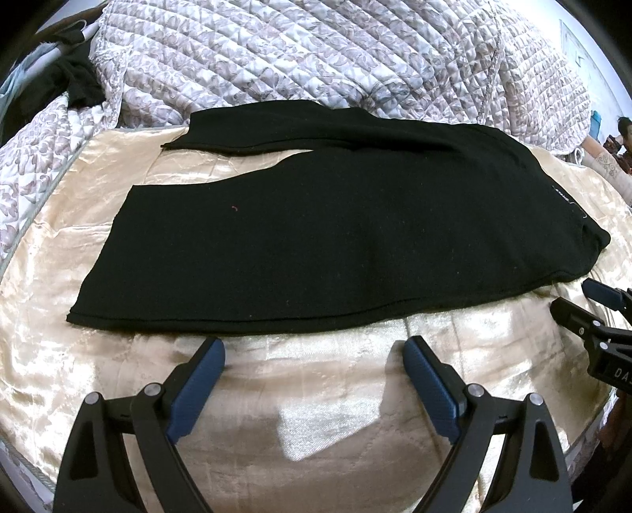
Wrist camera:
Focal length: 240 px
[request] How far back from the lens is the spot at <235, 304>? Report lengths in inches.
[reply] That's 4.7in.
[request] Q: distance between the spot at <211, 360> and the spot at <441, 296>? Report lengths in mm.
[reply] Around 114mm, point to point.
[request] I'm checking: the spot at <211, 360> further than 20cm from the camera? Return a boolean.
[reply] false
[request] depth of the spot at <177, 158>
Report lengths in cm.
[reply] It's about 23.4cm away.
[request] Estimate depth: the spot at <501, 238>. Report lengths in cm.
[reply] Its depth is about 14.0cm.
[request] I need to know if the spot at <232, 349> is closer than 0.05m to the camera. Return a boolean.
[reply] false
